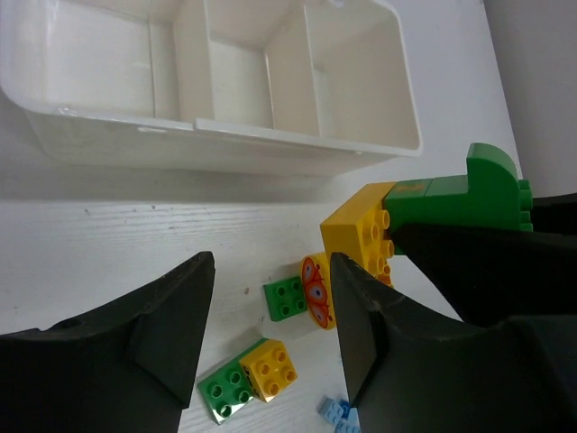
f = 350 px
Q1. In a pixel editor, which arrow, right or left, would you hold to drag a marker placed on the yellow lego near (267, 367) over to the yellow-orange lego near (355, 232)? Answer in JSON.
A1. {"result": "right"}

Q2. Suppose the small green square plastic brick near (285, 295) and the yellow-orange lego near (355, 232) traded spots. Would the small green square plastic brick near (285, 295) then be farther from the camera than the yellow-orange lego near (355, 232)? Answer in JSON.
A2. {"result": "no"}

Q3. A crop window is centered on the yellow-orange lego near (355, 232). To re-center it on the yellow lego near (267, 367), which way should it slide, left or right? Answer in JSON.
A3. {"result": "left"}

Q4. To touch the yellow-orange lego near (355, 232), would the camera have to travel farther than the yellow lego near (267, 367) is from it? Answer in JSON.
A4. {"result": "no"}

